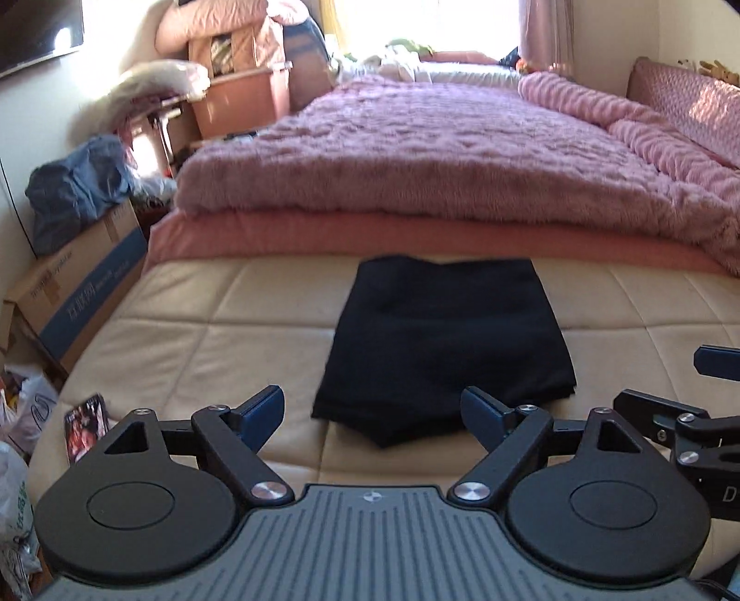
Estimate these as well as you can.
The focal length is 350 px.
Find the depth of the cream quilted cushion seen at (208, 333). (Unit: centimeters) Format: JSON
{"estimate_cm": 43.1}

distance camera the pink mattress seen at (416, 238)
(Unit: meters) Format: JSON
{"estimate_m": 0.550}

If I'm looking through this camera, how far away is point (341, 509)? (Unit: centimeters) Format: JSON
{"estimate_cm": 5.6}

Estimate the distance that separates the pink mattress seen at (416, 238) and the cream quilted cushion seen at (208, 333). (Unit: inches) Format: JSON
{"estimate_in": 13.7}

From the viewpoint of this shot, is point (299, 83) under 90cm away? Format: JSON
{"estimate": false}

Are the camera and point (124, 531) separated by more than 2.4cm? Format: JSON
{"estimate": true}

